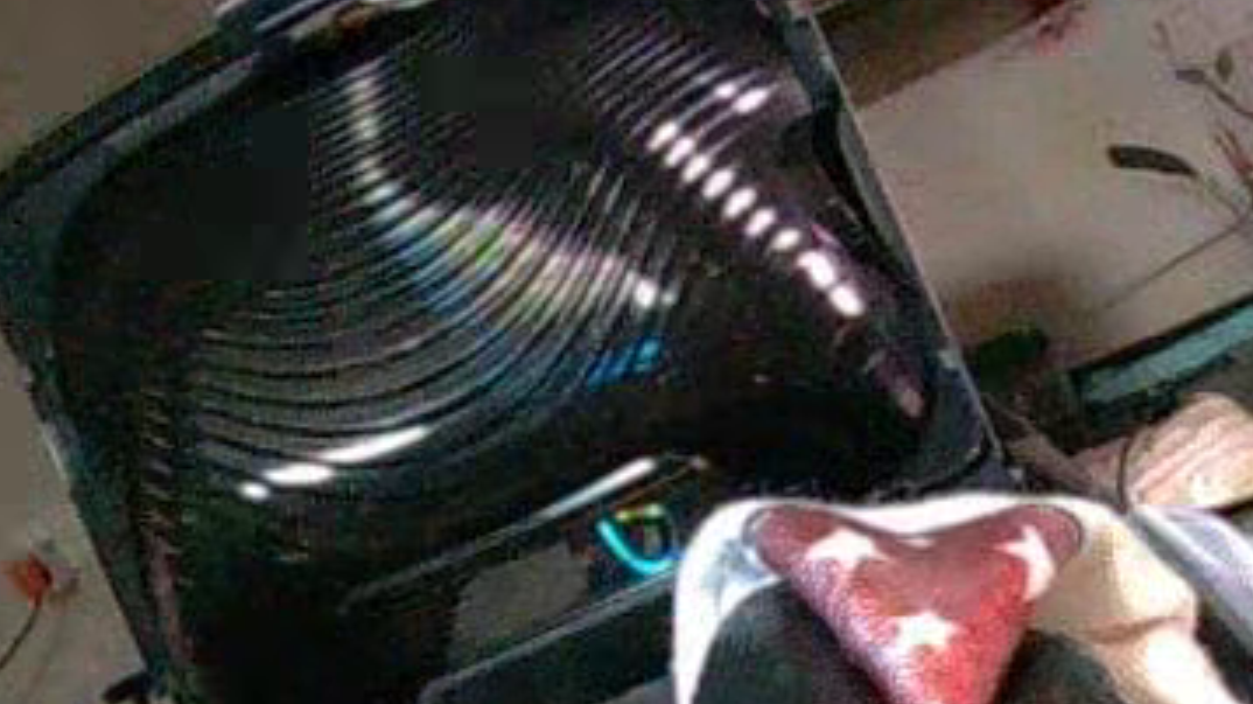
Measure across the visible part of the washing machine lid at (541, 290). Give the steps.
Physical span ≈ 45.9 cm
Edges: (76, 491), (860, 153)
Span in pixels = sqrt((860 - 76)^2 + (491 - 153)^2) = 854 px
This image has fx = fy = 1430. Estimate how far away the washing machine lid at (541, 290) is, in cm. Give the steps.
Distance = focal length * physical span / span in pixels = 1430 * 45.9 / 854 = 76.9 cm
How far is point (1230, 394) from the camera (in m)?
1.013
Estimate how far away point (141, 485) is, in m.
0.758
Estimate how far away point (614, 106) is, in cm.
70.0
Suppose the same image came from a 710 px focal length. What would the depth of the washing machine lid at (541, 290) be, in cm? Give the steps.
Distance = focal length * physical span / span in pixels = 710 * 45.9 / 854 = 38.2 cm
